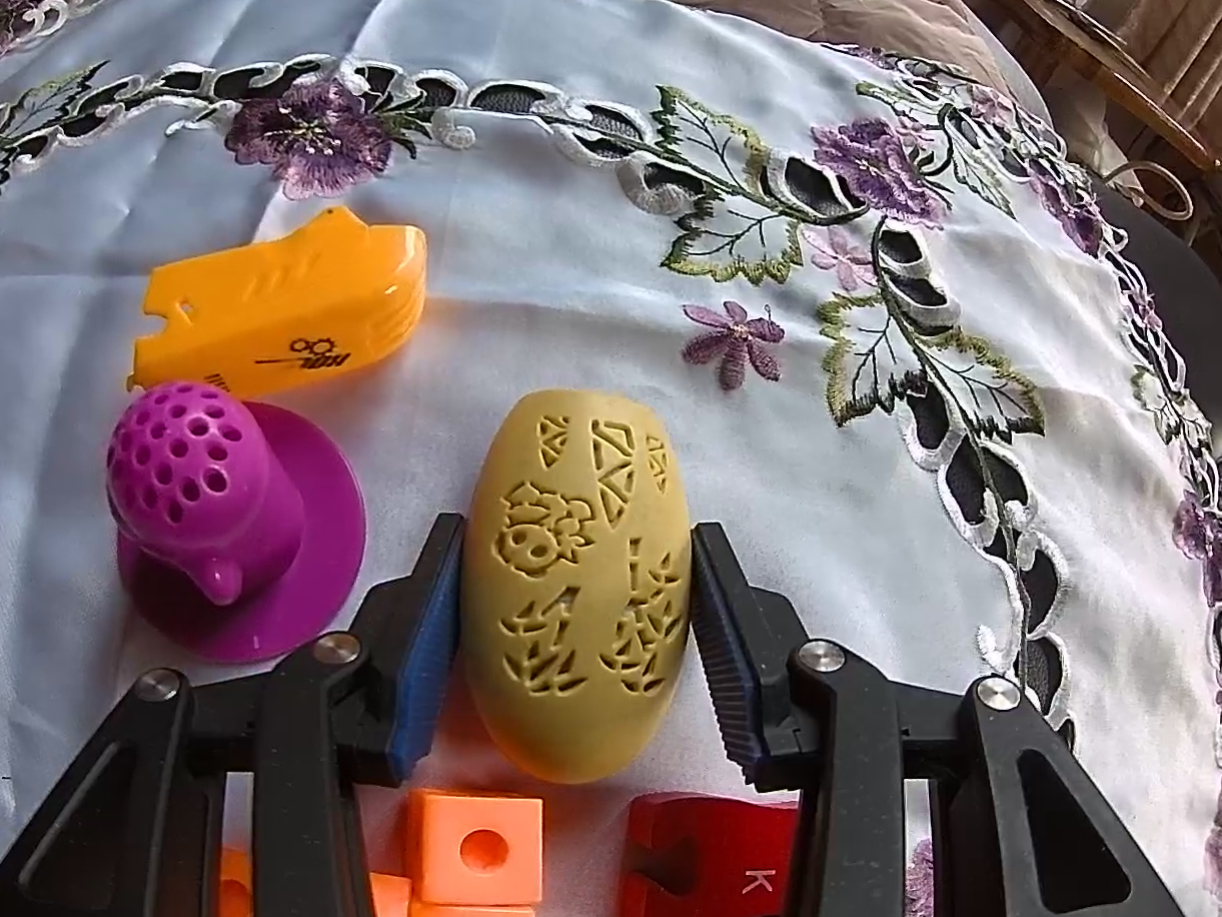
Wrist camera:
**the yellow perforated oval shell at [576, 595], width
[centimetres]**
4.0

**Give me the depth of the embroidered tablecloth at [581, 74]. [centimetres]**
21.3

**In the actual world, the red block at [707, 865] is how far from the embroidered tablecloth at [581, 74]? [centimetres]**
24.0

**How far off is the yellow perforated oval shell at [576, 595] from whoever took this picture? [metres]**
0.096

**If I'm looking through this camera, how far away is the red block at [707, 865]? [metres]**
0.082

